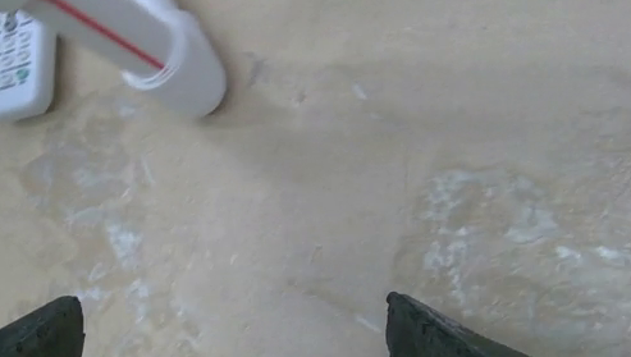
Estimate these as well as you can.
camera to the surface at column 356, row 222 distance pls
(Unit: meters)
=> From the viewpoint of this photo, the surface at column 356, row 222 is 0.237 meters away.
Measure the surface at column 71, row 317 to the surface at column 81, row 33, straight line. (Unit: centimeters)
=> As the crow flies, the surface at column 71, row 317 to the surface at column 81, row 33 is 10.6 centimeters.
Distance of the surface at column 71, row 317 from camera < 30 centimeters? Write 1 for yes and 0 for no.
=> 1
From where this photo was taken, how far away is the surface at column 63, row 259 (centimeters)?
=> In this image, the depth of the surface at column 63, row 259 is roughly 28.4 centimeters.
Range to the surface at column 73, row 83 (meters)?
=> The distance from the camera to the surface at column 73, row 83 is 0.310 meters.
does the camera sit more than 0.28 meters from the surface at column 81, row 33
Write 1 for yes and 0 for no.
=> 0
